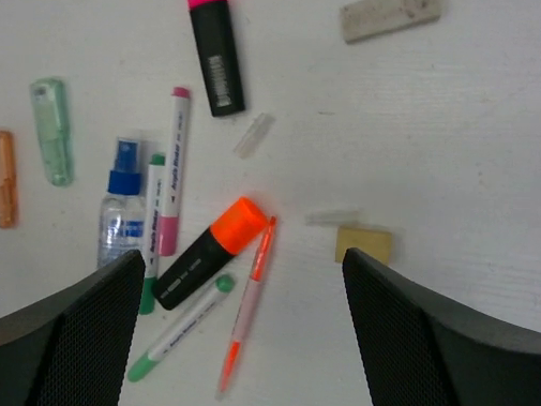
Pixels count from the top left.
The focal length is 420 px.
[INFO] the green-ended white pen at (180, 329) horizontal side vs hand: Left
[INFO] claw tip to the longer grey-tan eraser at (391, 10) distance: 17.4 centimetres
[INFO] distance, fingertips to the orange pen at (248, 304): 15.3 centimetres
[INFO] side offset the orange highlighter at (207, 256): Left by 2.6 centimetres
[INFO] sideways offset of the green-capped white pen at (151, 240) from fingertips: Left by 7.0 centimetres
[INFO] left or right the pink highlighter at (213, 41): Left
[INFO] left or right the pink-capped white pen at (173, 170): Left
